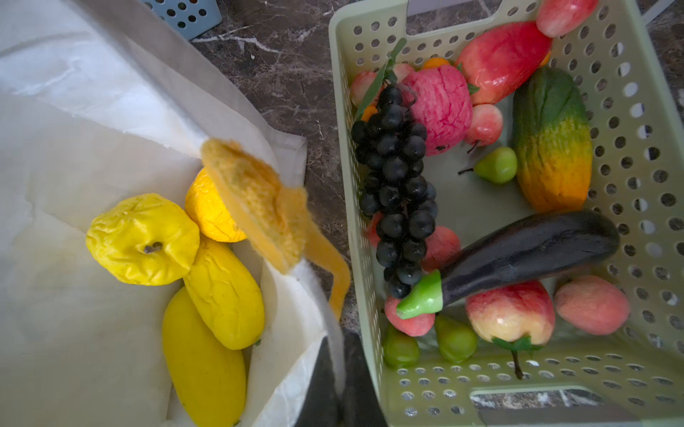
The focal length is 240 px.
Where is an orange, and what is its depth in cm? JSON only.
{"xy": [205, 207], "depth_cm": 20.8}
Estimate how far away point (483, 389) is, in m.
0.176
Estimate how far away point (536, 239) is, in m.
0.167
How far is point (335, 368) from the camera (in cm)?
7.0
